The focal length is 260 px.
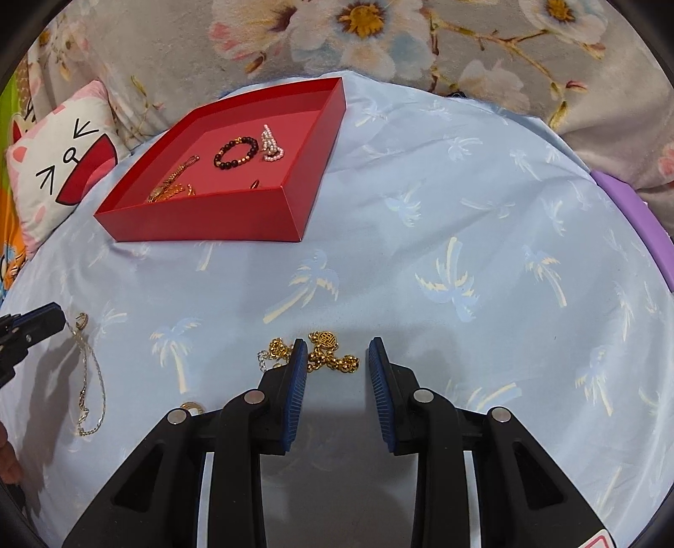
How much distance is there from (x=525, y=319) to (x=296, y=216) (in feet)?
0.53

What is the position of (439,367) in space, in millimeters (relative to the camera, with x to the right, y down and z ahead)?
(50, 42, 119)

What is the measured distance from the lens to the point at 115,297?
0.17 metres

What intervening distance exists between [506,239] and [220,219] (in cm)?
20.9

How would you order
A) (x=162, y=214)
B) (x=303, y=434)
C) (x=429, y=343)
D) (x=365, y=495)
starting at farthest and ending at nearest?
(x=162, y=214) → (x=429, y=343) → (x=303, y=434) → (x=365, y=495)

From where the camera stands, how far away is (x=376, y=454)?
9.7 centimetres

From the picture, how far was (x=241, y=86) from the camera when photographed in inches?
14.11

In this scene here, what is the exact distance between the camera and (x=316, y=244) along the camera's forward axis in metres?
0.18

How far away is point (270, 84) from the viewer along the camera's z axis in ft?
1.09

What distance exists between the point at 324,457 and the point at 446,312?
0.10 metres

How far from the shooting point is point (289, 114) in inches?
11.99

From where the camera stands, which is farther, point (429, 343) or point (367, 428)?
point (429, 343)

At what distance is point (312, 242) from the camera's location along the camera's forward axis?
0.594 feet

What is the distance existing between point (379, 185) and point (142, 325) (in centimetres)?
22.0

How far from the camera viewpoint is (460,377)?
0.12m

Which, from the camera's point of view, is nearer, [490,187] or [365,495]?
[365,495]

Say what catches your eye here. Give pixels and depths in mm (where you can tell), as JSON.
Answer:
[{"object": "thin chain", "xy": [91, 380]}, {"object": "dark bead bracelet", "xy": [236, 153]}, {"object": "red tray", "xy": [211, 224], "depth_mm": 174}, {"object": "gold bead bracelet", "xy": [327, 352]}]

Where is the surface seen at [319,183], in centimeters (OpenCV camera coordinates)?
(-1.6, -8.5, 21.0)
